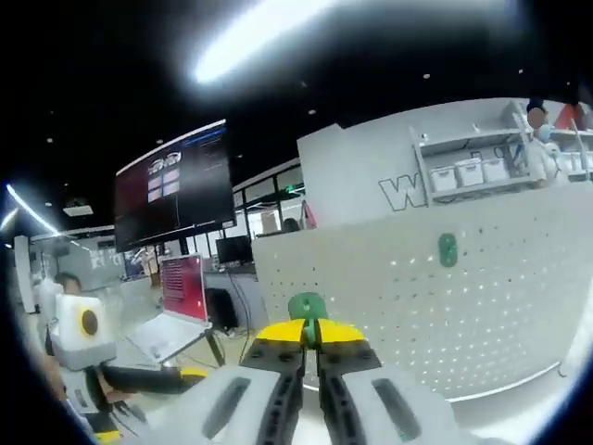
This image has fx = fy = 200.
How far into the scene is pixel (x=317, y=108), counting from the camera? about 233.0 centimetres
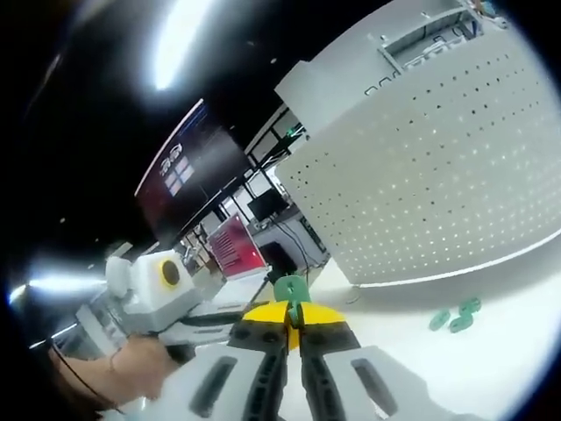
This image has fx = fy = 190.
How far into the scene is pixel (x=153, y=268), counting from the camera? about 11.9 centimetres
